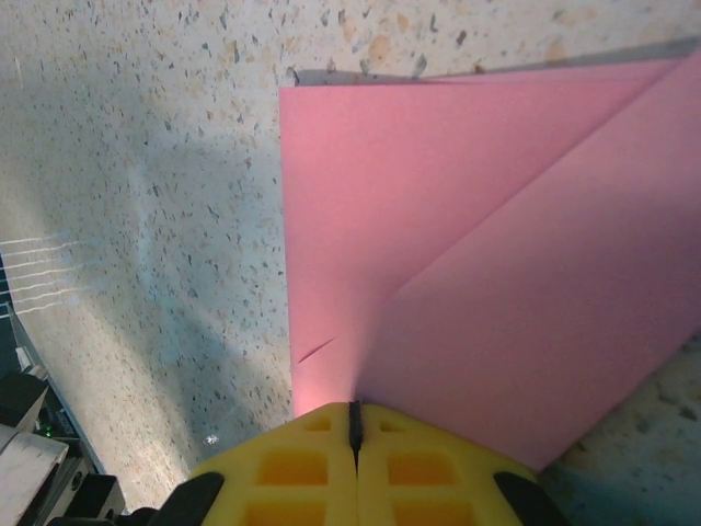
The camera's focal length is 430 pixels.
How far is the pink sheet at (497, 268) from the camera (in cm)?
6.6
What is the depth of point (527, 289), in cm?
6.2
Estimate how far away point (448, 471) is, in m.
0.07
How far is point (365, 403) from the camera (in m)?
0.09
